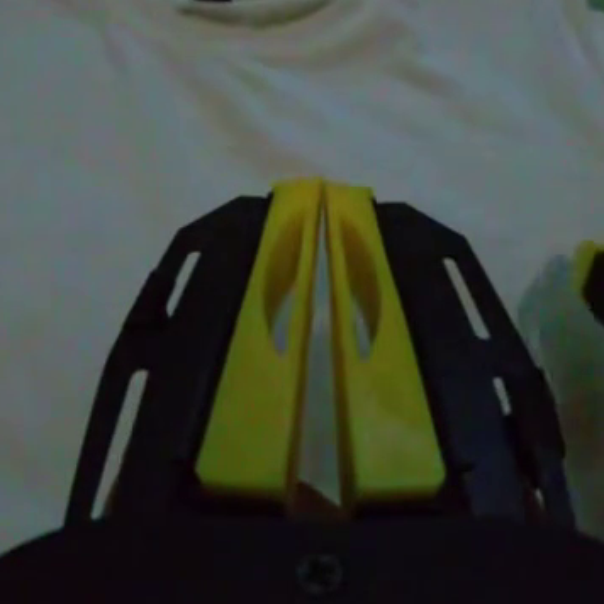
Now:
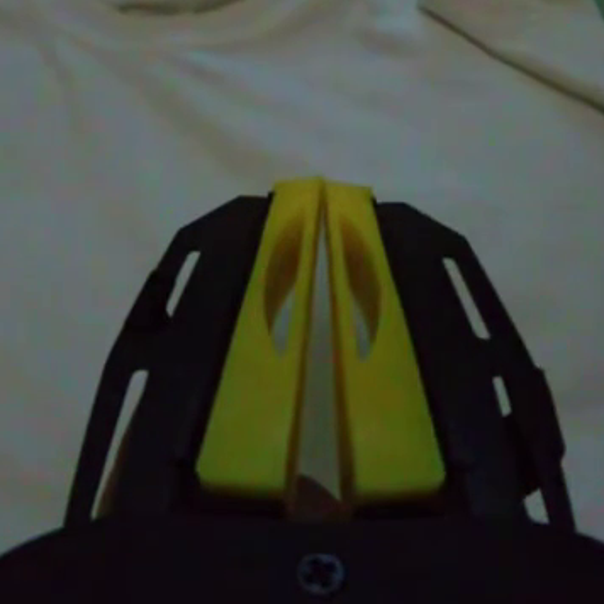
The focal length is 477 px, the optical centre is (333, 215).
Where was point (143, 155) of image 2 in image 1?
[189, 149]
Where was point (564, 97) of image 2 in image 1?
[585, 148]
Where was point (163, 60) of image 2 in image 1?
[218, 65]
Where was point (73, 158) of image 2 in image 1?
[119, 142]
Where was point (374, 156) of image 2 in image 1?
[408, 180]
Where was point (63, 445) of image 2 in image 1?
[67, 419]
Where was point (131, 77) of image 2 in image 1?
[185, 76]
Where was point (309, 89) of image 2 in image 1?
[353, 111]
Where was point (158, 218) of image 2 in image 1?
[197, 209]
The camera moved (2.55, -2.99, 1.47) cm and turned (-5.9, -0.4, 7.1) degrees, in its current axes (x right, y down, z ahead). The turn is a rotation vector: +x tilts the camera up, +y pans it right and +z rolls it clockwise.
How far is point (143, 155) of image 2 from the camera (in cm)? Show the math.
Same point in image 1: (189, 149)
Lens distortion: too large to triangulate
Depth ≈ 34.8 cm
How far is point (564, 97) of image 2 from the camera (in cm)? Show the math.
Same point in image 1: (585, 148)
Lens distortion: too large to triangulate
Depth ≈ 38.4 cm
